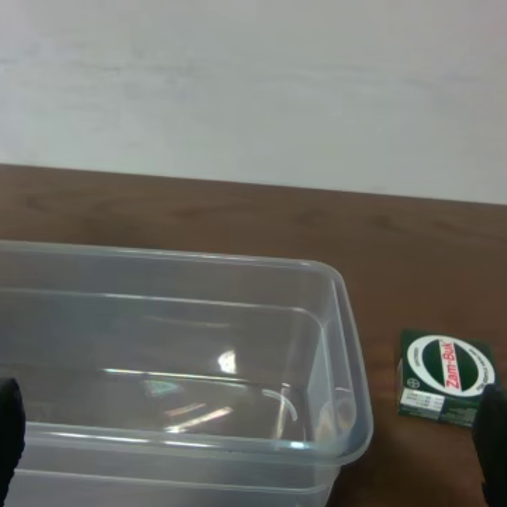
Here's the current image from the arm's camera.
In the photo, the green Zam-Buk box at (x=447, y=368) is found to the right of the gripper.
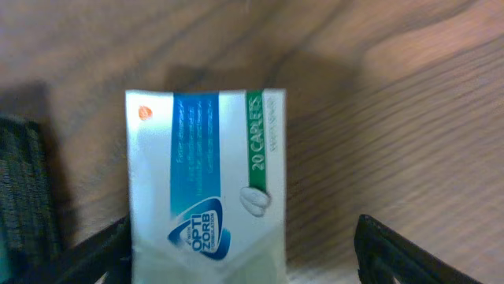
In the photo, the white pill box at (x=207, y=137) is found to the left of the gripper.
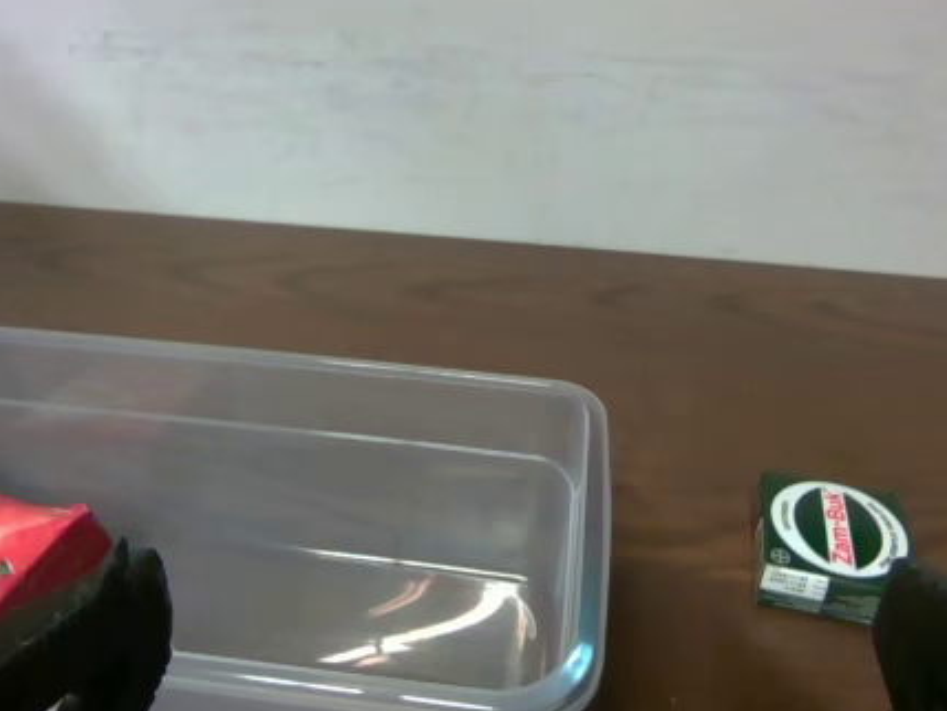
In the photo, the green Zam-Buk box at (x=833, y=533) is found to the right of the gripper.
